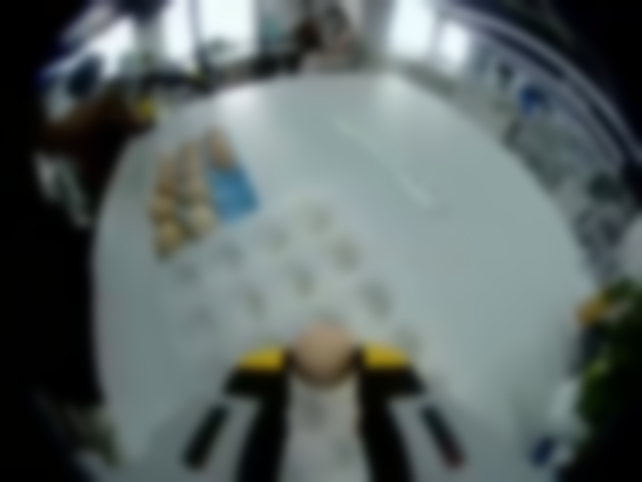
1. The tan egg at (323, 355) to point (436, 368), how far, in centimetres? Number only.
15.4
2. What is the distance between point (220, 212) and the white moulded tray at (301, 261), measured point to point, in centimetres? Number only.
11.6
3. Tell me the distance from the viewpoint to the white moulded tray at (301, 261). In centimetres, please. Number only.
19.5
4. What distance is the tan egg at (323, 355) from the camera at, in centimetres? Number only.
9.6
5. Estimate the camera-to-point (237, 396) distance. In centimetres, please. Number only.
6.0
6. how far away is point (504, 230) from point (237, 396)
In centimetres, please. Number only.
42.2
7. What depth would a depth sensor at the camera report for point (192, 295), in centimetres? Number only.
17.4
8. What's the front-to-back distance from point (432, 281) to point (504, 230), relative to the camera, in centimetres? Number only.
5.4
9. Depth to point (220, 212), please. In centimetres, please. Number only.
22.1
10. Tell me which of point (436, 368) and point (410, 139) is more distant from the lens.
point (410, 139)
